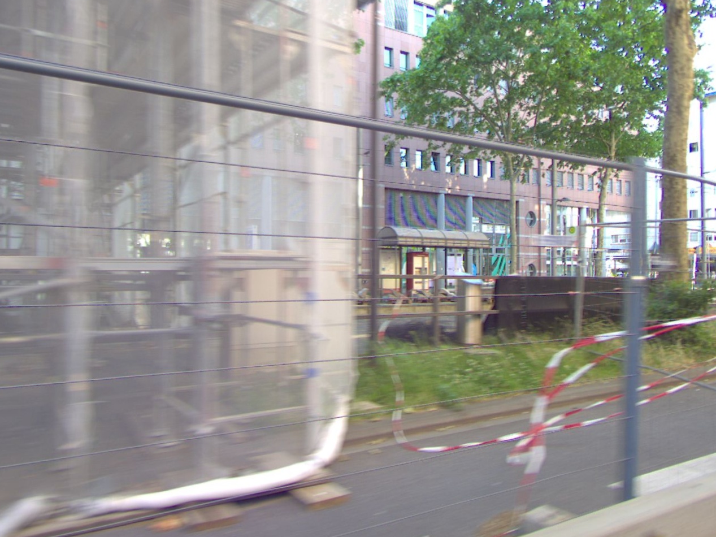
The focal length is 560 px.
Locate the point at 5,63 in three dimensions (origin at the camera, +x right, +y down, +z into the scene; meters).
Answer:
(-1.89, -1.06, 2.80)

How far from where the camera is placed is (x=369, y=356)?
6.49m

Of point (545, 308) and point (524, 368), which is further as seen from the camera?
point (545, 308)

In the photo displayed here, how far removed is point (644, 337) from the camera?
9.07 meters

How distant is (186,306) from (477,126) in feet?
6.73

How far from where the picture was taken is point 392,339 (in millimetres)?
7288

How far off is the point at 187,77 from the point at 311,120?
9.62 feet

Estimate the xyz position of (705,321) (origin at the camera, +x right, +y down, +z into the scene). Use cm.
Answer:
(603, 88, 1041)

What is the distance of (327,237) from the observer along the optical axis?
500cm

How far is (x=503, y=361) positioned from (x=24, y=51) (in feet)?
22.0

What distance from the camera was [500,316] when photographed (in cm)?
867

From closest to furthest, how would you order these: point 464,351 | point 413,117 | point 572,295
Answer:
point 413,117, point 464,351, point 572,295

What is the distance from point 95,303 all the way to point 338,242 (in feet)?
8.32

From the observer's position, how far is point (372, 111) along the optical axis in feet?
6.47

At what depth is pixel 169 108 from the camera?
3.29 m

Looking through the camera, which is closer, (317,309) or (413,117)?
(413,117)

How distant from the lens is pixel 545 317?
9001 millimetres

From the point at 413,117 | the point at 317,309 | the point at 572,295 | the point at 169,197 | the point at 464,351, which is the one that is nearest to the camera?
the point at 413,117

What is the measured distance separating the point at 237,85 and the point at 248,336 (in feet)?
15.0

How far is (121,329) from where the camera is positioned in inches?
127

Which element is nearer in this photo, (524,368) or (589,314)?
(524,368)

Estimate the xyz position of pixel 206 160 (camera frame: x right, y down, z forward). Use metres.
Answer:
(-0.94, -0.64, 3.36)

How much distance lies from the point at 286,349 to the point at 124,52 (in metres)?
5.02
